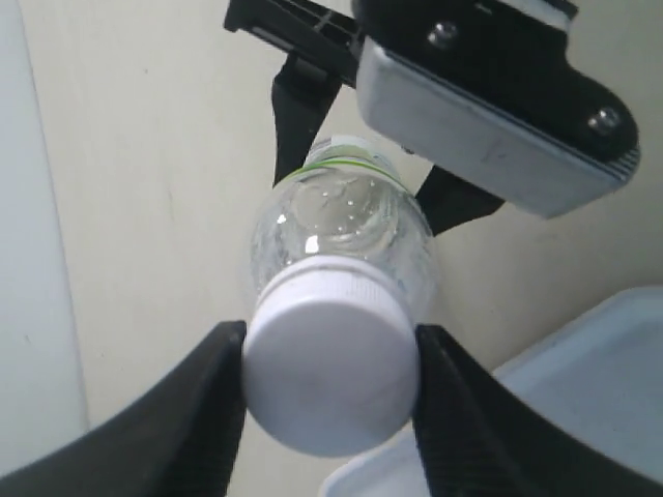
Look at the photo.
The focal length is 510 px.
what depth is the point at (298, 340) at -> 10.3 cm
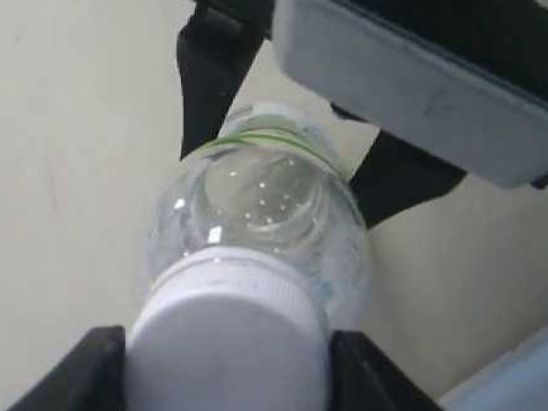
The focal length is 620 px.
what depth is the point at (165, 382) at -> 10.9 cm
